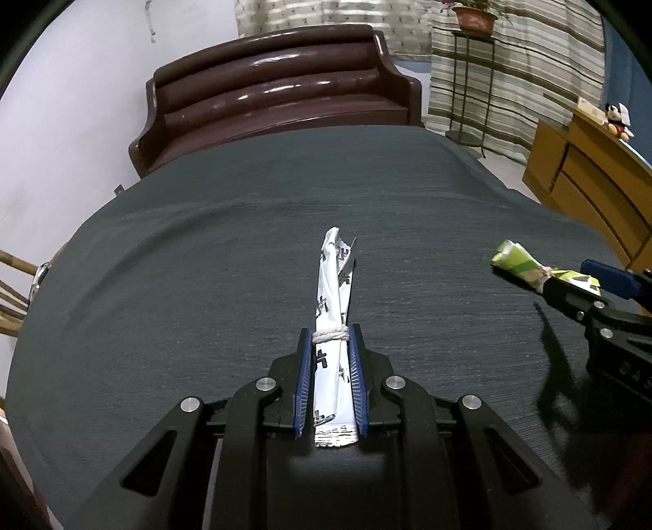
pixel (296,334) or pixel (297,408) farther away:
Pixel (296,334).
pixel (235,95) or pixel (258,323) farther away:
Pixel (235,95).
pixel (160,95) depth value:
116.9 cm.
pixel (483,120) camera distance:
130.8 cm.
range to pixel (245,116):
137.0 cm.
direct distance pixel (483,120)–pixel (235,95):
179.9 cm.
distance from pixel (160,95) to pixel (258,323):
209.6 cm.
